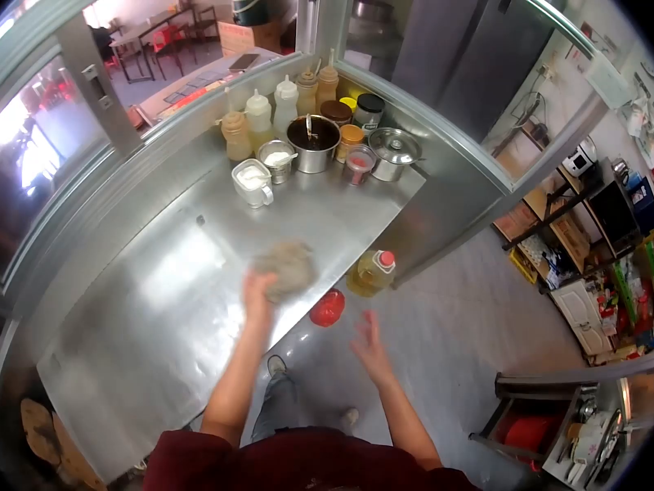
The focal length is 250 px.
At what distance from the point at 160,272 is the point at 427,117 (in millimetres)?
843

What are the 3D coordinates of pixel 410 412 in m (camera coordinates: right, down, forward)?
(0.161, 0.311, 0.375)

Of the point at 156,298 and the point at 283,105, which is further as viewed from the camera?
the point at 283,105

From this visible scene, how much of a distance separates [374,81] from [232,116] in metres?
0.435

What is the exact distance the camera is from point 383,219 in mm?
842

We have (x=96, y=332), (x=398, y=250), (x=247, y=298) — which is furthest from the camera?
(x=398, y=250)

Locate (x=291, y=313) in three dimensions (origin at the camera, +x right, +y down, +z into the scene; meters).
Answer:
(-0.090, 0.174, 0.624)

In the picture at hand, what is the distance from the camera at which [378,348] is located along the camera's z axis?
443 mm

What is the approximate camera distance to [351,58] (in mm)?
1588

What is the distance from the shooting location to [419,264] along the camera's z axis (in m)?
1.471

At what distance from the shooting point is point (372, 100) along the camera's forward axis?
64.0 centimetres

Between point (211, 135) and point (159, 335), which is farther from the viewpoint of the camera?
point (211, 135)

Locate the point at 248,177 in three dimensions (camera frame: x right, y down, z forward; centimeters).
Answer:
(-20.9, -18.2, 63.0)

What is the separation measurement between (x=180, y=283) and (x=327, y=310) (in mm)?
881

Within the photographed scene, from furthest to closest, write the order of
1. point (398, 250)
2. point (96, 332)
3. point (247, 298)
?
1. point (398, 250)
2. point (96, 332)
3. point (247, 298)

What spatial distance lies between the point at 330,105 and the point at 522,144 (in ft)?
4.896

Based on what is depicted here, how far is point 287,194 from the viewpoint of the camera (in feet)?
2.444

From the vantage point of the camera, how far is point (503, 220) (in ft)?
5.075

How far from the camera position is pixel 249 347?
38.6 cm

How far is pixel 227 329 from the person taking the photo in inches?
21.45

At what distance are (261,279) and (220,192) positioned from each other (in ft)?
1.343

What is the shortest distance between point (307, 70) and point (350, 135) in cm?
23.8

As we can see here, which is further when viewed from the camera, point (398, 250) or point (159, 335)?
point (398, 250)
